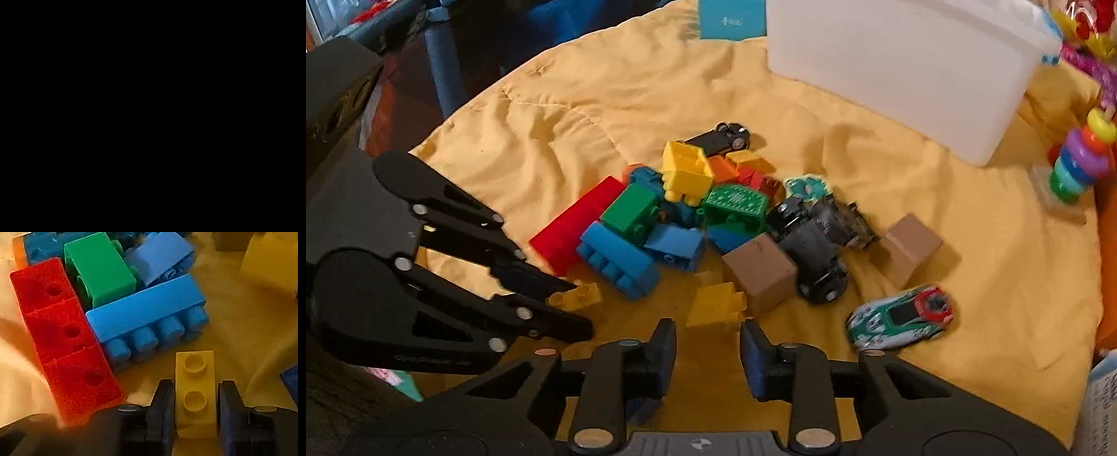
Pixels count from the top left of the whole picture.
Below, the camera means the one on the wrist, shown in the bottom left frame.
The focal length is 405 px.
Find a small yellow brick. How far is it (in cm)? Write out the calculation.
Location: (195, 394)
Opposite edges: (194, 351), (198, 439)
Span in pixels = √((198 - 194)² + (439 - 351)²) = 88 px
True span ≈ 3.2 cm
Distance from the camera = focal length · true span / span in pixels = 405 · 3.2 / 88 = 14.7 cm
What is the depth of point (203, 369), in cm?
14.2
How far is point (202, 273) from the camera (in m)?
0.191
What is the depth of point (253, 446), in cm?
9.9
